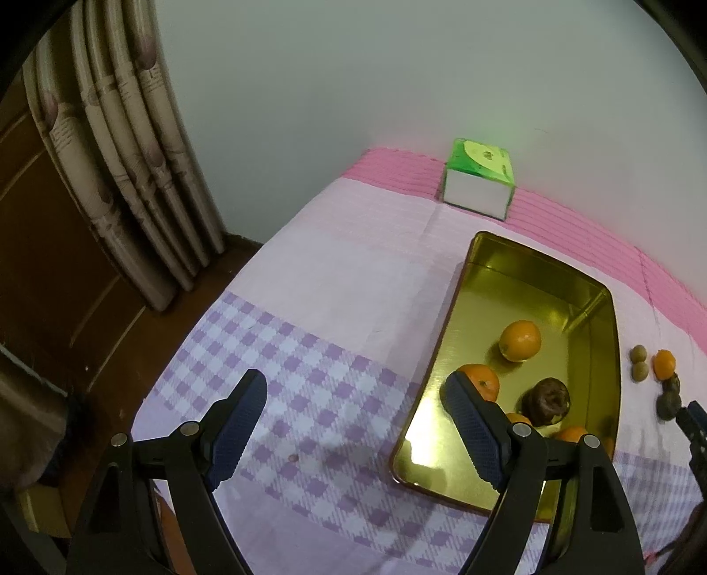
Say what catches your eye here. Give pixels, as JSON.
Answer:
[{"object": "curtain", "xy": [124, 177]}, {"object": "tin", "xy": [463, 285]}]

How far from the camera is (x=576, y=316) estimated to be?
23.1 cm

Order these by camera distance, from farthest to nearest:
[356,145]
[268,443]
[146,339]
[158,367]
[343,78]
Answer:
[146,339], [158,367], [356,145], [343,78], [268,443]

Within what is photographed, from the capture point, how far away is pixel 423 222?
12.75 inches

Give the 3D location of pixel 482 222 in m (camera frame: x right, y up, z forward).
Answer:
(0.172, 0.102, 0.325)

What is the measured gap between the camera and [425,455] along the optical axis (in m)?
0.173

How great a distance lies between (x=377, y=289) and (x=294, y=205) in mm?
548

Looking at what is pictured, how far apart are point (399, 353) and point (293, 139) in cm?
54.4

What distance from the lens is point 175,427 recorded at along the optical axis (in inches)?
7.29

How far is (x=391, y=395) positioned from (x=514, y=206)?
1.124 feet

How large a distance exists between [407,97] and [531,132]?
213 mm

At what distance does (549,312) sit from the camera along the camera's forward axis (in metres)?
0.237

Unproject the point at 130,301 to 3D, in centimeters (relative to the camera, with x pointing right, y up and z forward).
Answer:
(-96.4, -1.4, 87.7)

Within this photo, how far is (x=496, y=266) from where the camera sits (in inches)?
10.45

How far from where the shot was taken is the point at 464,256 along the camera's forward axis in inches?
11.27

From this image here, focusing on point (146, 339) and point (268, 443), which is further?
point (146, 339)

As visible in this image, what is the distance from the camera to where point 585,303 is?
22.5 centimetres

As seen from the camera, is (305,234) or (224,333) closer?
(224,333)
